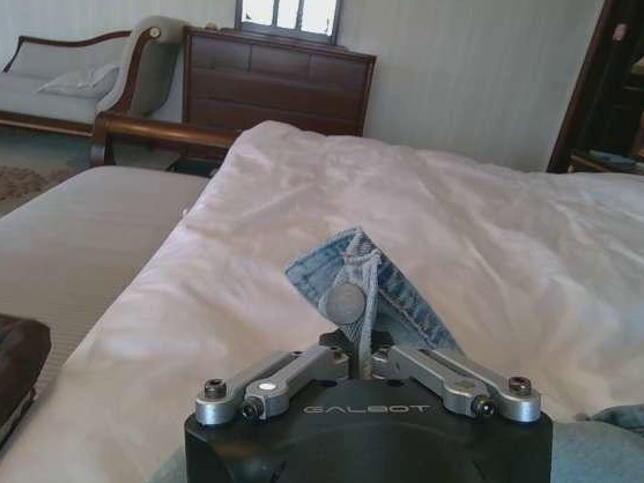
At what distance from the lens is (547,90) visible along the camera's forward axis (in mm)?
3360

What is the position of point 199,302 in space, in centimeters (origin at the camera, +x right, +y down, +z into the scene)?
(-12.4, 6.2, 46.5)

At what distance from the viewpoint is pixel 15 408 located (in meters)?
0.30

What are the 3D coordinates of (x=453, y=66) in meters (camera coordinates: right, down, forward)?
(0.959, -1.276, 3.275)

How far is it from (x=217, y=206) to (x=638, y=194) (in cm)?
116.7

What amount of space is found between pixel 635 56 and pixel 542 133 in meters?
0.75

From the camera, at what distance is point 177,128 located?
1.49 meters

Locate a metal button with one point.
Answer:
(347, 298)

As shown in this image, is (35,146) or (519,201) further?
(35,146)

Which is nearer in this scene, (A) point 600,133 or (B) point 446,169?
(B) point 446,169

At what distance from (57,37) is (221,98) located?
4.321 feet

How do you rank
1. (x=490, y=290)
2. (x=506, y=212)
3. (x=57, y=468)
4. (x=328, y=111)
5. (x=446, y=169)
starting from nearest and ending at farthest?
(x=57, y=468), (x=490, y=290), (x=506, y=212), (x=446, y=169), (x=328, y=111)

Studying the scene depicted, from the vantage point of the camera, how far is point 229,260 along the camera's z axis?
21.52 inches

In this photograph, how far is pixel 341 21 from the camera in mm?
3132

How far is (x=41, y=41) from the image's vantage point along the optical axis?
120.39 inches

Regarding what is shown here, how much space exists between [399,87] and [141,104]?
178.2 centimetres

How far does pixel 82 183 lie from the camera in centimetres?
125.0

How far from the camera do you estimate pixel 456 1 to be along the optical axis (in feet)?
10.19
